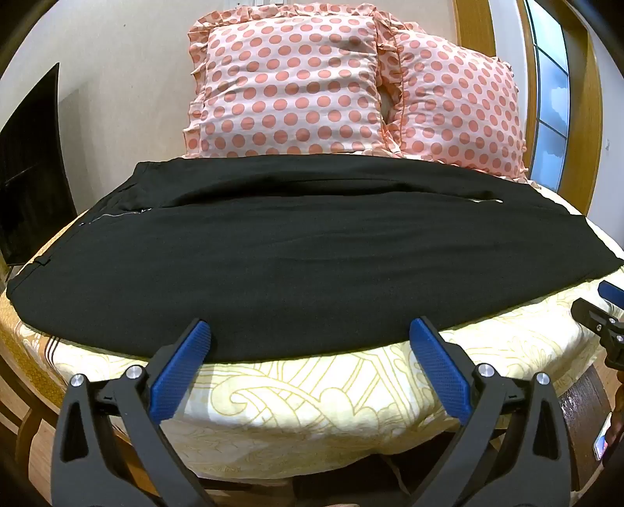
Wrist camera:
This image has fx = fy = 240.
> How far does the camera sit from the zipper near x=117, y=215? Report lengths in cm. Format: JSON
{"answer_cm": 25.2}
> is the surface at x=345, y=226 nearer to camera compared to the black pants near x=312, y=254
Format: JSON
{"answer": false}
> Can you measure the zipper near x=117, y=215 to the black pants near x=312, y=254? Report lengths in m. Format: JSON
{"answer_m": 0.295}
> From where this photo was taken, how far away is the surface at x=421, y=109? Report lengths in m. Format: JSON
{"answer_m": 0.441}
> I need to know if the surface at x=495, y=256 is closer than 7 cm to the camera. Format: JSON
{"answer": false}
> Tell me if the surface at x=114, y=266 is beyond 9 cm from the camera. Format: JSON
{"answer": true}
